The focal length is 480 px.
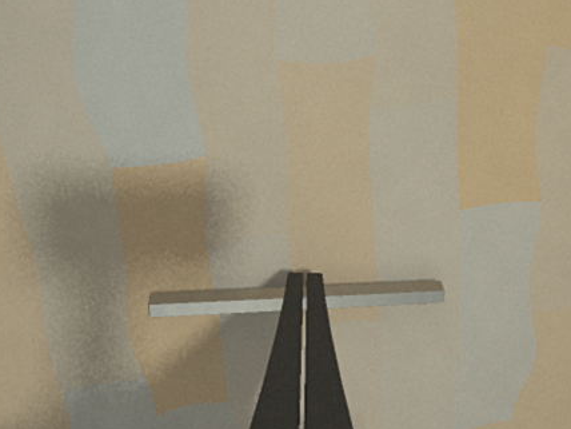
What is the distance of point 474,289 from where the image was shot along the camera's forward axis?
14.3 centimetres

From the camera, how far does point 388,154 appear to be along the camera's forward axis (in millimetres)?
129

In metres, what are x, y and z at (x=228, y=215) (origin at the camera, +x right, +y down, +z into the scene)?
(-0.015, 0.000, 0.131)

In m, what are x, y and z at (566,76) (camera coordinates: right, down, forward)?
(0.077, -0.038, 0.126)

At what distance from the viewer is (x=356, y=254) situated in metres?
0.137

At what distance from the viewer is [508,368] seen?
0.152 m

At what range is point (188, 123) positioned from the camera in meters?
0.123

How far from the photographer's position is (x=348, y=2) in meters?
0.117

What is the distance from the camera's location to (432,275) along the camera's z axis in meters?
0.140

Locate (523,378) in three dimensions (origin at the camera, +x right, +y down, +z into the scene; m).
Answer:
(0.077, 0.053, 0.153)

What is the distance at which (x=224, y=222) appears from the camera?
132 mm

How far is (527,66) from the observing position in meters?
0.125
